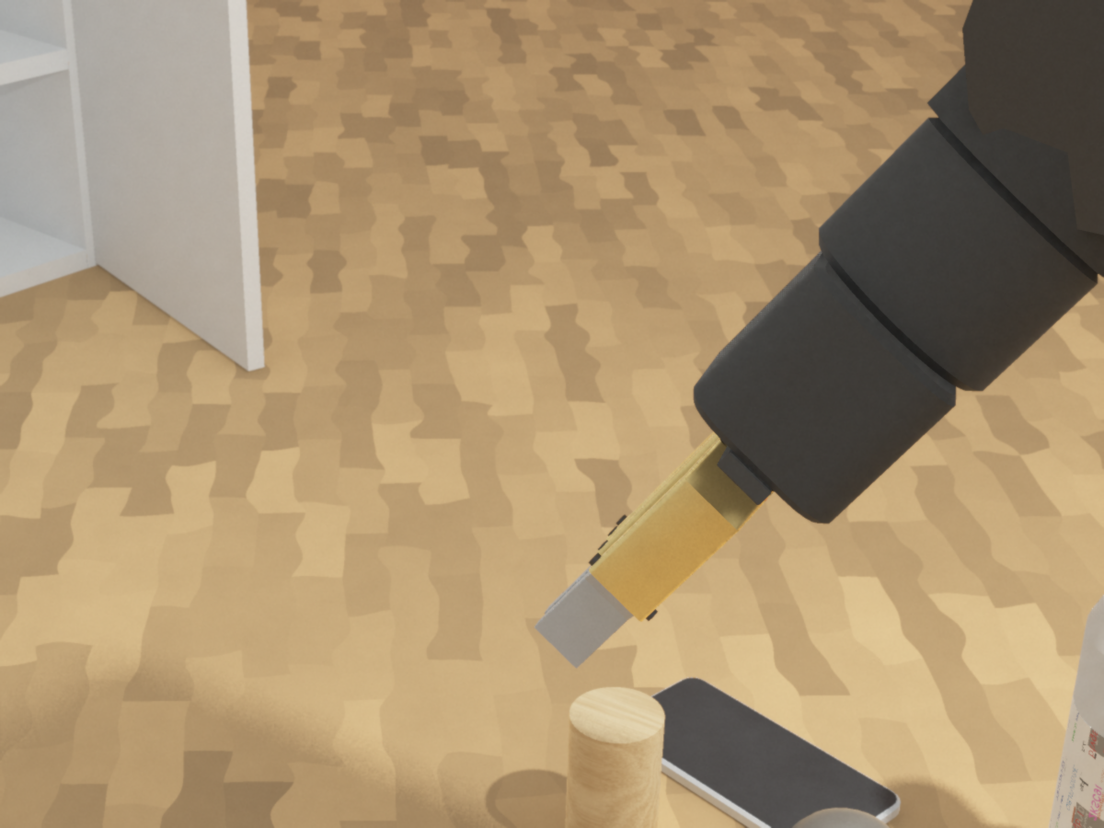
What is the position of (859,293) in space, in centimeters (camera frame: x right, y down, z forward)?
(9.1, -3.5, 53.1)

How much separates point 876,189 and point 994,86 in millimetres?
50

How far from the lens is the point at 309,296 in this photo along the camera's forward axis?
5.065ft

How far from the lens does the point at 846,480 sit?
53.2 cm

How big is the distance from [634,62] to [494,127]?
13.11 inches

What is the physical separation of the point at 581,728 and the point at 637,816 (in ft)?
0.18

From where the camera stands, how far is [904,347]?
0.53 meters

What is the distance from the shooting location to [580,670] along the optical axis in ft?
3.44

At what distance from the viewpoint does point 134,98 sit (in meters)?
1.44

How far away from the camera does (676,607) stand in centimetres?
111.1

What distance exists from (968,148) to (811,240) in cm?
119.3

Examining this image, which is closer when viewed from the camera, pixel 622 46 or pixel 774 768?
pixel 774 768

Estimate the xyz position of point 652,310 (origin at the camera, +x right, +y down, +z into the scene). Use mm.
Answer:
(86, -88, 1535)

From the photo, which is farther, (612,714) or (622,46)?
(622,46)

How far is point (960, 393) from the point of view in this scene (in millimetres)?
1401

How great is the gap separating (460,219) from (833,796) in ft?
2.99

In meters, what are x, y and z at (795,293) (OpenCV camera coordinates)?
(0.072, -0.035, 0.531)

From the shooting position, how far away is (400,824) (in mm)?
919

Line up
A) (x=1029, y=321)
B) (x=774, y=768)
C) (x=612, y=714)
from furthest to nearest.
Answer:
(x=774, y=768) → (x=612, y=714) → (x=1029, y=321)

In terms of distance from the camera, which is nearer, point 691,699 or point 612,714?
point 612,714

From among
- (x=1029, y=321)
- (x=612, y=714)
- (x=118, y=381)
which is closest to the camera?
(x=1029, y=321)

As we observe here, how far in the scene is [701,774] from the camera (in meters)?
0.95

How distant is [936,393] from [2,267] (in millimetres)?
1181
